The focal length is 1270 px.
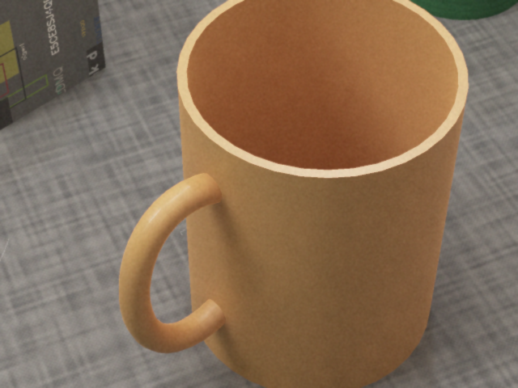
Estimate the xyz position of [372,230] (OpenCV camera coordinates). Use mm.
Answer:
(34, 11, 385)

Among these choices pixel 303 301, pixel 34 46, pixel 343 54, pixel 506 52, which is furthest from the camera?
pixel 506 52

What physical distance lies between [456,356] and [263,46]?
0.132 metres

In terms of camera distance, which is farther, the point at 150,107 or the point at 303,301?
the point at 150,107

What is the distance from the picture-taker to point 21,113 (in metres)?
0.538

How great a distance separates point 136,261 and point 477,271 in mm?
159

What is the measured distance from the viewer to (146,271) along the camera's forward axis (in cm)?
38.4

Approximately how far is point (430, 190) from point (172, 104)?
0.607ft

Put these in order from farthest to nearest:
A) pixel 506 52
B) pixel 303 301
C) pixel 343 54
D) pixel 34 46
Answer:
1. pixel 506 52
2. pixel 34 46
3. pixel 343 54
4. pixel 303 301

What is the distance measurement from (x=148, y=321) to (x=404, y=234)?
85mm

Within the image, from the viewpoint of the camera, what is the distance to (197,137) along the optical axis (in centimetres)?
38.0

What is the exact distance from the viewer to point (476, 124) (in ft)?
1.766

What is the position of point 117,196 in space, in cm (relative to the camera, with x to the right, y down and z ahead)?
(-5.7, 0.1, 51.1)

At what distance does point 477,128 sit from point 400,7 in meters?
0.133

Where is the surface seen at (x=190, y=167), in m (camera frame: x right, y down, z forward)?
(-0.022, -0.008, 0.399)

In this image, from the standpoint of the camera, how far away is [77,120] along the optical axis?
21.23 inches

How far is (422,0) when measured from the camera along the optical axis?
583mm

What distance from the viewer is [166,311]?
47.2 centimetres

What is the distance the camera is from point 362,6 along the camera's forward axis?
42.4 cm

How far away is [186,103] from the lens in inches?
15.08

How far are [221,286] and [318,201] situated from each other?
67 millimetres

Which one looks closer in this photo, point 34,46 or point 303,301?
point 303,301
